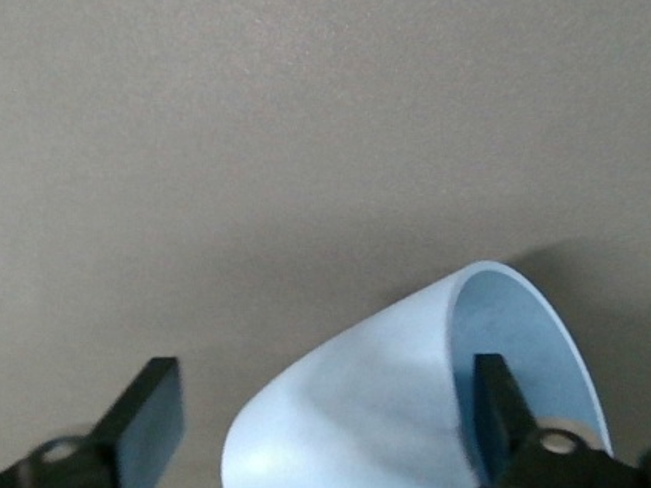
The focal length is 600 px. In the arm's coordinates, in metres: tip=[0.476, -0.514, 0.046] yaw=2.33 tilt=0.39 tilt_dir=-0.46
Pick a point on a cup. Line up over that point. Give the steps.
Cup: at (376, 414)
Going straight down, the gripper lands at: (329, 401)
Offset right in the picture: about 0.020 m
Offset up in the picture: about 0.010 m (measured in the arm's xy plane; from this camera angle, the point appears below the landing spot)
Picture right, in the arm's axes = (cos(yaw), sin(yaw)) = (cos(2.33), sin(2.33)) = (-0.688, 0.725)
Picture up, in the arm's axes = (-sin(yaw), cos(yaw)) = (-0.725, -0.688)
Move = offset right * picture right + offset up * picture up = 0.020 * (-0.688, 0.725) + 0.010 * (-0.725, -0.688) = (-0.021, 0.008) m
New position = tip + move = (0.476, -0.514) + (-0.021, 0.008) = (0.455, -0.506) m
Distance to move = sqrt((-0.021)^2 + 0.008^2) = 0.022 m
Lined up to begin with (within 0.02 m)? 0.022 >= 0.02, so no
